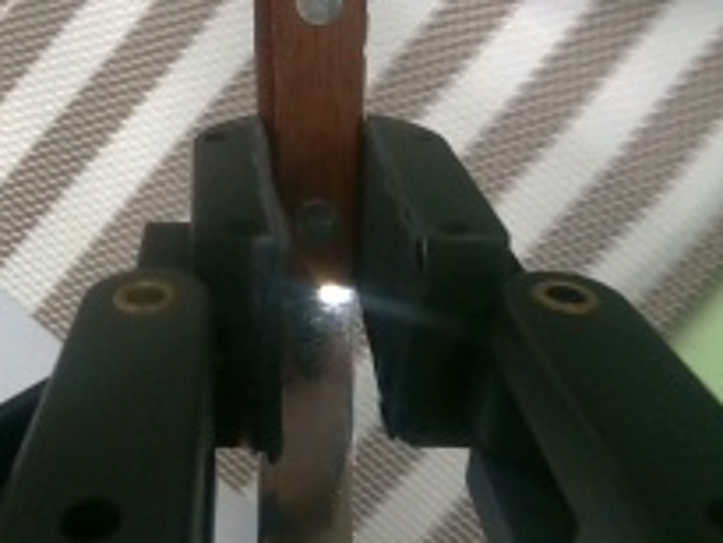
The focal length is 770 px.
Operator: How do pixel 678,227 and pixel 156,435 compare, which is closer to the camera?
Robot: pixel 156,435
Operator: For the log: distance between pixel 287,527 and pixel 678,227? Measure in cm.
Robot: 10.0
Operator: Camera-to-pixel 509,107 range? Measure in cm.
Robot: 15.5
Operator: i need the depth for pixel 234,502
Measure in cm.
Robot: 15.5
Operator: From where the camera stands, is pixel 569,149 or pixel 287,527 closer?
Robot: pixel 287,527
